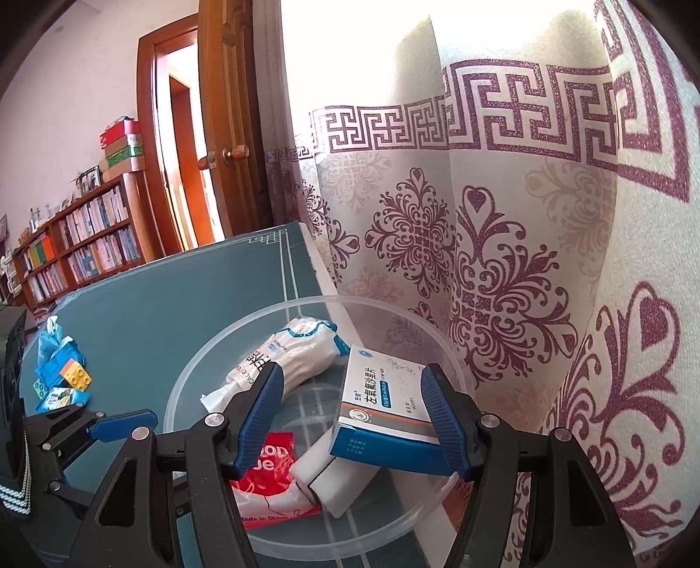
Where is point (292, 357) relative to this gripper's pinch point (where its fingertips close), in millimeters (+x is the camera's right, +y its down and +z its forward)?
(-44, 8, 62)

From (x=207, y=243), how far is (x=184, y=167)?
2.588ft

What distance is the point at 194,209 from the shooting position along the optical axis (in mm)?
2124

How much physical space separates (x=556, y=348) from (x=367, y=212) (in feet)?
0.71

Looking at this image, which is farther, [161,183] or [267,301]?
[161,183]

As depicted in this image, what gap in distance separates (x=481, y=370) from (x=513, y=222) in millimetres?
109

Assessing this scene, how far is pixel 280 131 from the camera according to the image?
87.7 cm

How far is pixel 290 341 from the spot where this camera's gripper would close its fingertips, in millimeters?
84

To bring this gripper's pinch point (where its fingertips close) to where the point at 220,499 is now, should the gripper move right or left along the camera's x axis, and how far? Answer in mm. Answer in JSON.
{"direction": "left", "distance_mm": 31}

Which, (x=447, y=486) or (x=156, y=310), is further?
(x=156, y=310)

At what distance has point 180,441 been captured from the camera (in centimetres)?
6.5

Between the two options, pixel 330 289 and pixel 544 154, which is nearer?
pixel 544 154

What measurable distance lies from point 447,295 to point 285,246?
0.33 meters

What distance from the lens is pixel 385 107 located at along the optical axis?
22.6 cm

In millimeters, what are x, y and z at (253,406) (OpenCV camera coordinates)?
(-34, 38, 84)

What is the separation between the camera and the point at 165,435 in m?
0.07

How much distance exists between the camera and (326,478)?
0.11m

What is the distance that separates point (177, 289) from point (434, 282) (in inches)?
16.11

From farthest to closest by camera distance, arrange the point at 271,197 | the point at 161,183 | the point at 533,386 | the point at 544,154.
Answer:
the point at 161,183
the point at 271,197
the point at 533,386
the point at 544,154

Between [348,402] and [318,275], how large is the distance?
0.29 metres

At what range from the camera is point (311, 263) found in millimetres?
419

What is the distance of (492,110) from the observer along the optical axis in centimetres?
9.2

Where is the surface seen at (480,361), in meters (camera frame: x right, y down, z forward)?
(0.091, 0.046, 0.171)

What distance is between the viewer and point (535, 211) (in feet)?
0.34

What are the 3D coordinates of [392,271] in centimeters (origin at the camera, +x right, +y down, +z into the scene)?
(5.1, -3.0, 32.1)

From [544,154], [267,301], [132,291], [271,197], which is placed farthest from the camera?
[271,197]

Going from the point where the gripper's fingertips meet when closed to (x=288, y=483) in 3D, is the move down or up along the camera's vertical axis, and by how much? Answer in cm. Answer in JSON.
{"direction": "down", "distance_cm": 6.9}
